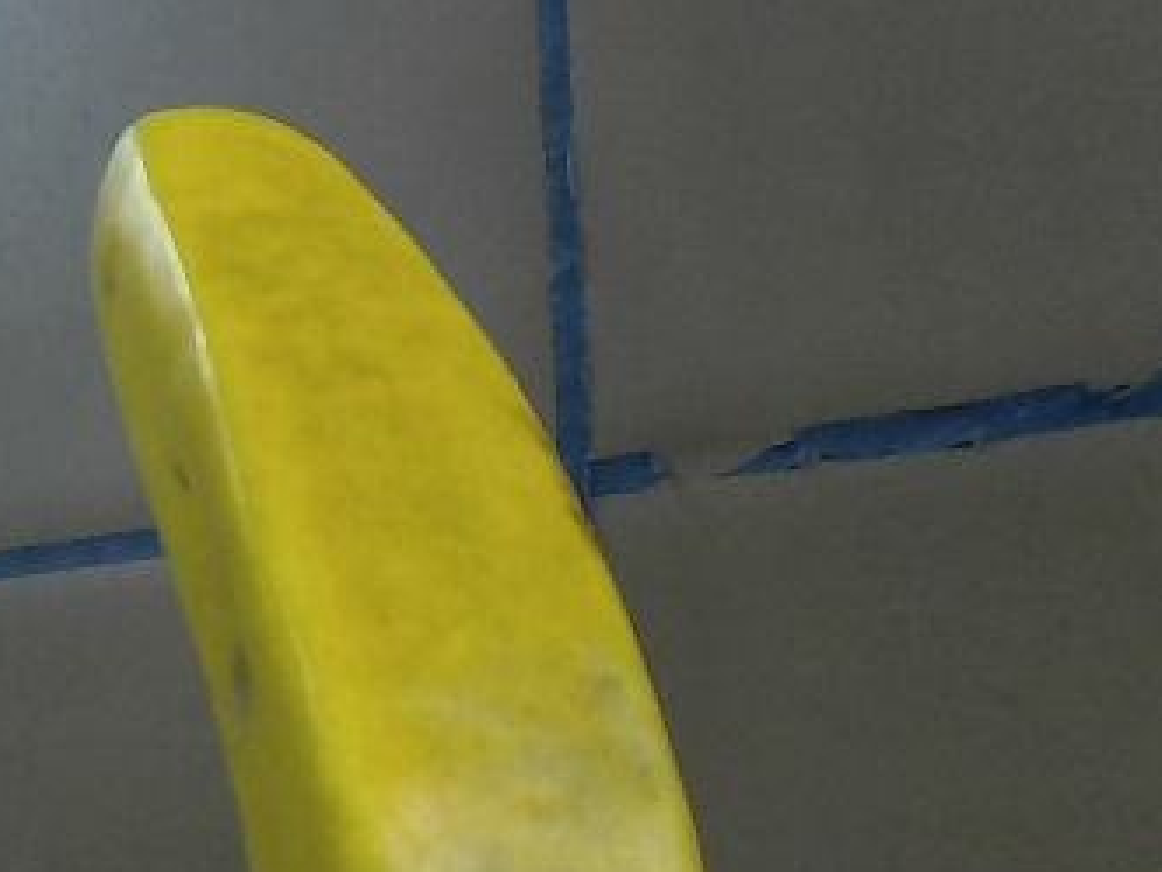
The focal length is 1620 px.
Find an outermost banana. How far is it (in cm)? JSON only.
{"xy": [474, 859], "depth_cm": 11.9}
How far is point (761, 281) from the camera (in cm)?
40.1
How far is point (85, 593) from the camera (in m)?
0.516
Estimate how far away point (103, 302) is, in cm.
17.2
